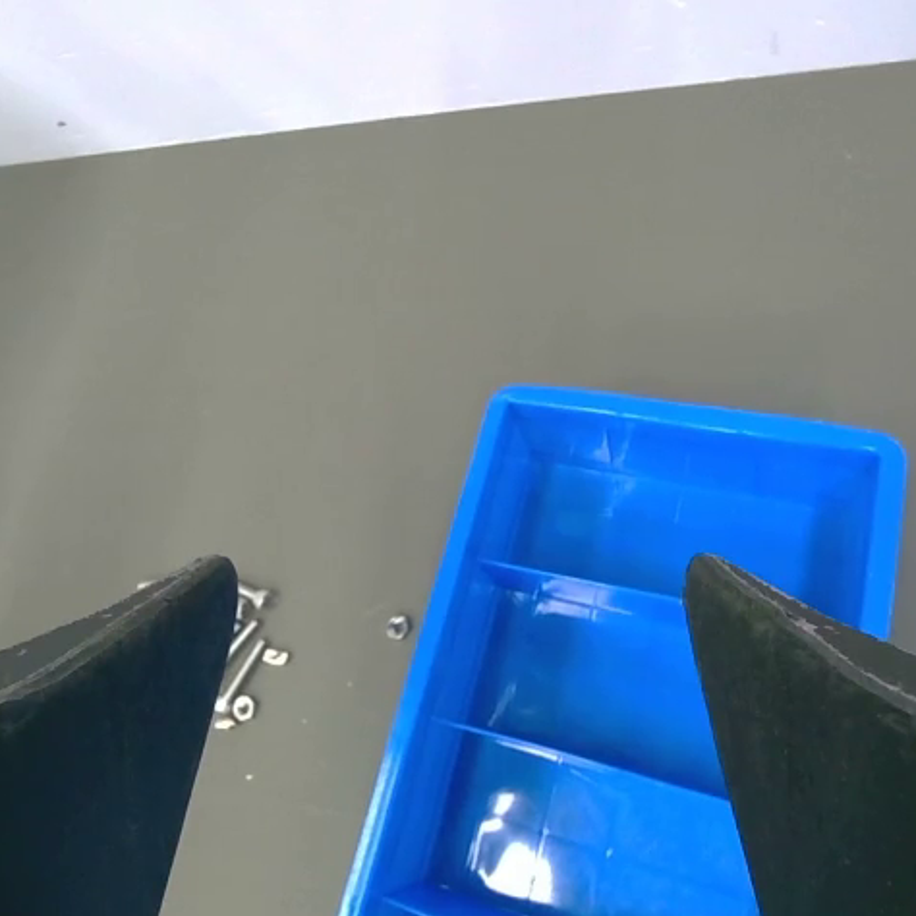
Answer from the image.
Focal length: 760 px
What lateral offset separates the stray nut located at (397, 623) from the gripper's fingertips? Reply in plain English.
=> It comes to 4.4 cm to the left.
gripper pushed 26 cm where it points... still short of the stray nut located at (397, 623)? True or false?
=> False
